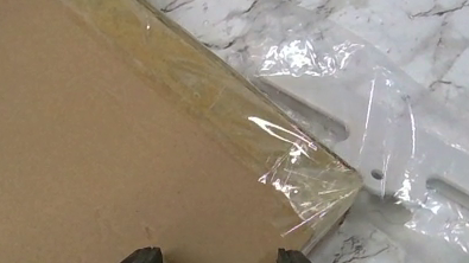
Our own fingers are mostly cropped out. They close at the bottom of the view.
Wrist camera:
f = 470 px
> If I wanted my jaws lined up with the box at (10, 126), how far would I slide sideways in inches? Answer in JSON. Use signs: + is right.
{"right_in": -3.2}
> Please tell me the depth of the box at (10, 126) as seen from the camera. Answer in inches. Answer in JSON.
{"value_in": 7.0}
